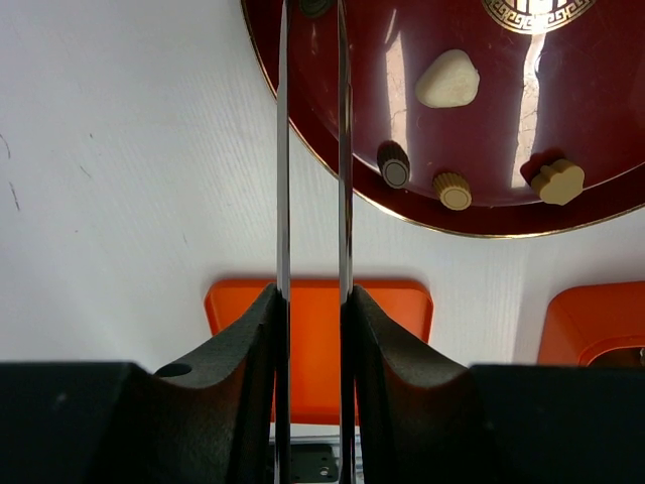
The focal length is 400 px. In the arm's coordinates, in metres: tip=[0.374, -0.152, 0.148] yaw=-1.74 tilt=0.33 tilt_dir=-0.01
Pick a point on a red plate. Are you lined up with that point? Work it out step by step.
Red plate: pixel (560, 95)
Where the gripper would land: (327, 167)
Offset right in the image: about 0.135 m
Offset up in the image: about 0.049 m
Image right, in the arm's axes = (cos(yaw), sin(yaw)) = (cos(-1.74), sin(-1.74)) = (-0.168, -0.986)
Image up, in the arm's axes = (-sin(yaw), cos(yaw)) = (0.986, -0.168)
Move = offset right * image right + offset up * image up = 0.135 * (-0.168, -0.986) + 0.049 * (0.986, -0.168) = (0.026, -0.141) m
New position = tip + move = (0.374, -0.152) + (0.026, -0.141) = (0.400, -0.293) m
Length of the move = sqrt(0.026^2 + (-0.141)^2) = 0.143 m
Lined up (within 0.02 m)? 0.143 >= 0.02, so no
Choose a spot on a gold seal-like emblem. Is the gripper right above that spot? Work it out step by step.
Gold seal-like emblem: pixel (529, 17)
Where the gripper would land: (327, 167)
Offset right in the image: about 0.106 m
Offset up in the image: about 0.088 m
Image right, in the arm's axes = (cos(yaw), sin(yaw)) = (cos(-1.74), sin(-1.74)) = (-0.168, -0.986)
Image up, in the arm's axes = (-sin(yaw), cos(yaw)) = (0.986, -0.168)
Move = offset right * image right + offset up * image up = 0.106 * (-0.168, -0.986) + 0.088 * (0.986, -0.168) = (0.069, -0.119) m
New position = tip + move = (0.374, -0.152) + (0.069, -0.119) = (0.443, -0.271) m
Length of the move = sqrt(0.069^2 + (-0.119)^2) = 0.138 m
Lined up (within 0.02 m)? 0.138 >= 0.02, so no
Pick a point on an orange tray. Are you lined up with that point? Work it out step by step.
Orange tray: pixel (406, 301)
Where the gripper would land: (327, 167)
Offset right in the image: about 0.065 m
Offset up in the image: about -0.114 m
Image right, in the arm's axes = (cos(yaw), sin(yaw)) = (cos(-1.74), sin(-1.74)) = (-0.168, -0.986)
Image up, in the arm's axes = (-sin(yaw), cos(yaw)) = (0.986, -0.168)
Move = offset right * image right + offset up * image up = 0.065 * (-0.168, -0.986) + (-0.114) * (0.986, -0.168) = (-0.123, -0.045) m
New position = tip + move = (0.374, -0.152) + (-0.123, -0.045) = (0.251, -0.197) m
Length of the move = sqrt((-0.123)^2 + (-0.045)^2) = 0.131 m
Lined up (within 0.02 m)? 0.131 >= 0.02, so no
